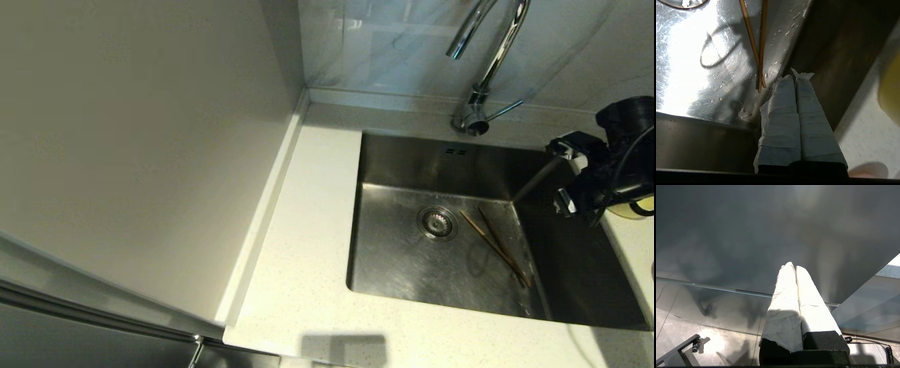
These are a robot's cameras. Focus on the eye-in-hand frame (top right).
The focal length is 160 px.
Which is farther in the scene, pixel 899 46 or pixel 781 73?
pixel 781 73

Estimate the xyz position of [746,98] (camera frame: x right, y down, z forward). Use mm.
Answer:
(-70, 16, 365)

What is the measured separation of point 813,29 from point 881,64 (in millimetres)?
187

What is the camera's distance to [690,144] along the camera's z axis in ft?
0.991

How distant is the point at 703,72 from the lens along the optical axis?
1.064 ft

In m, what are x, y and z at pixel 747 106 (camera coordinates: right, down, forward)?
(-0.068, 0.035, 0.371)

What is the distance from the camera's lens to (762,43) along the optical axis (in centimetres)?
34.2

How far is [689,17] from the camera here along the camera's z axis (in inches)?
11.48

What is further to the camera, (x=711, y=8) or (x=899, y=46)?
(x=711, y=8)

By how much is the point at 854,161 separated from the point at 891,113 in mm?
88

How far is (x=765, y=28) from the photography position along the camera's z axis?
13.16 inches

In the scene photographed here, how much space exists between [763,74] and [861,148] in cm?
23.4

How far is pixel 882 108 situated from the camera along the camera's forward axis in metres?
0.194

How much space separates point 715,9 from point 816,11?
19.9 centimetres

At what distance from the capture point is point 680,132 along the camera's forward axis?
31.3 centimetres

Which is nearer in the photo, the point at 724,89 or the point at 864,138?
the point at 864,138

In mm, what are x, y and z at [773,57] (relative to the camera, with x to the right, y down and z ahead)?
(-10, -75, 357)

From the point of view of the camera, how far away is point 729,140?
340 mm

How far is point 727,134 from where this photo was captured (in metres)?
0.350

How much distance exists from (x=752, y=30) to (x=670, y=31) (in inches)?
5.84

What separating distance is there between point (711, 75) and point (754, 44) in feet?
0.350
